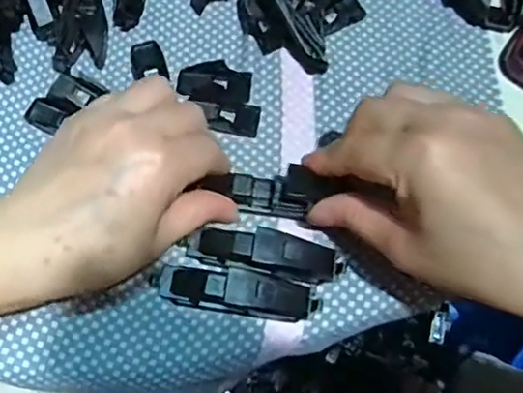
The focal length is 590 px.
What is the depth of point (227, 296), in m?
0.276
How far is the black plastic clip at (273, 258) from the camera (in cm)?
29.1
